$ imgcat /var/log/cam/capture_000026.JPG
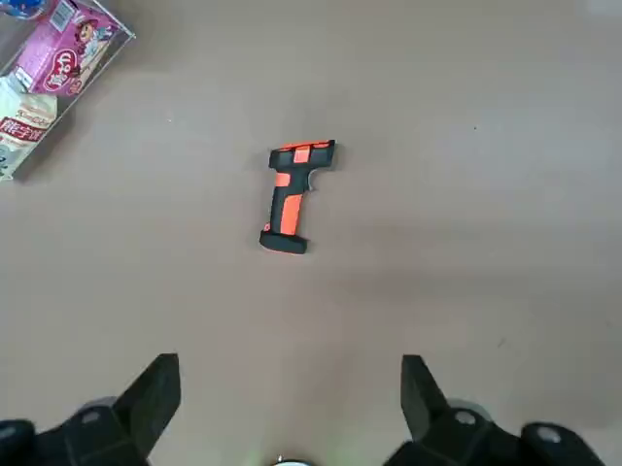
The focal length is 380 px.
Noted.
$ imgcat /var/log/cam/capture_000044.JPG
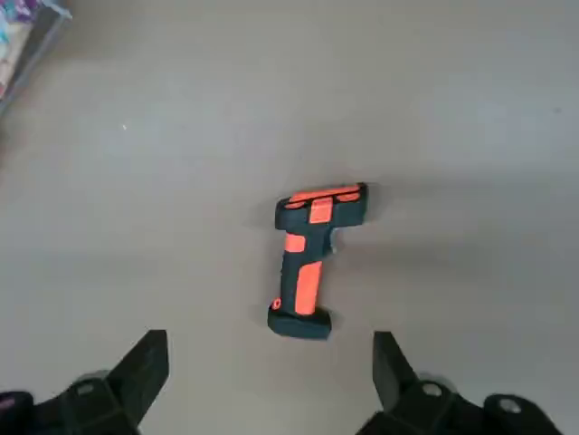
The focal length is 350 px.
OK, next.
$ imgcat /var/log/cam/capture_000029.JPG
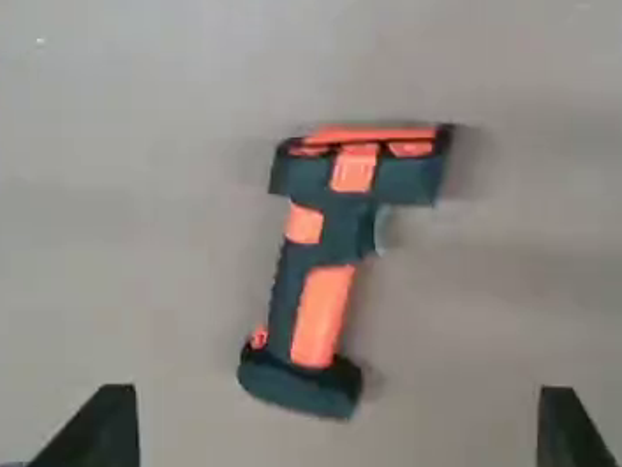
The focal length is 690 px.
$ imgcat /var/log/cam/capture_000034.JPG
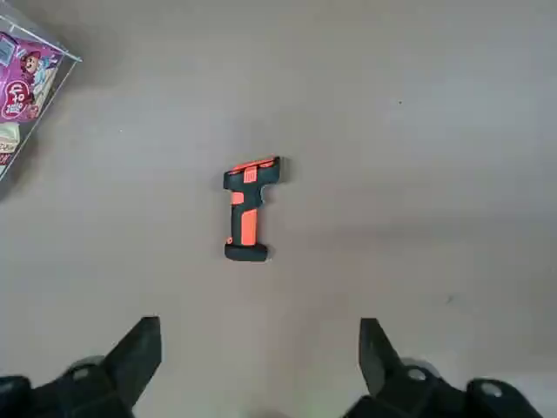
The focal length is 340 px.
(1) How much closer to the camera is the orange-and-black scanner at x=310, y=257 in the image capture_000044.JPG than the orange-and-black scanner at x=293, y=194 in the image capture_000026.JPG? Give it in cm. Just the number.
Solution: 22.2
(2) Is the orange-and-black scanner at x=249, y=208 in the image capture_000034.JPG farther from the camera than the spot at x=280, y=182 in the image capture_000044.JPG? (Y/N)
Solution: Y
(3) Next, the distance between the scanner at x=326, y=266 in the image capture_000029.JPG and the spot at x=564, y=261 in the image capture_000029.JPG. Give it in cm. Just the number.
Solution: 15.0
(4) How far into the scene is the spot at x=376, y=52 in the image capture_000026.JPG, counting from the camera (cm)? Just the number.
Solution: 60.6
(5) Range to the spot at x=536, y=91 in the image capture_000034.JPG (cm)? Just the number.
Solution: 59.5
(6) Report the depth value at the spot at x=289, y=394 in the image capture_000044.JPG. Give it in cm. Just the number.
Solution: 46.0
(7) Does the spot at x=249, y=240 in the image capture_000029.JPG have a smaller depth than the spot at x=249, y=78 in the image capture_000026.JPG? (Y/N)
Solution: Y
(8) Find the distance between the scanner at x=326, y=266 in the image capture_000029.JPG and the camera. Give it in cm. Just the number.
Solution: 41.5
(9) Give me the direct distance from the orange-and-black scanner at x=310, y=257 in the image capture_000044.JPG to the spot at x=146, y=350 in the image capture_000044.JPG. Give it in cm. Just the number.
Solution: 28.0
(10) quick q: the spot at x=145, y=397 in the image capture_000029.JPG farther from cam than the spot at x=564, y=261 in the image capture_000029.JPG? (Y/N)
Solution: Y
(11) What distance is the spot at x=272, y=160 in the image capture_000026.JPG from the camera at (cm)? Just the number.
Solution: 60.9
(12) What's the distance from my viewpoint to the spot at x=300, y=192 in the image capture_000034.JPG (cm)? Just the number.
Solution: 62.9
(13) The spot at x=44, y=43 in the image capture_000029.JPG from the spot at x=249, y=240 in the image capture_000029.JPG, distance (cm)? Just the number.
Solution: 18.3
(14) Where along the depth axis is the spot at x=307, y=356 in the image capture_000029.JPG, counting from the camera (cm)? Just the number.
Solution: 43.1
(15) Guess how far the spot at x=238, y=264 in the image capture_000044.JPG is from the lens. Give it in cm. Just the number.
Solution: 43.1
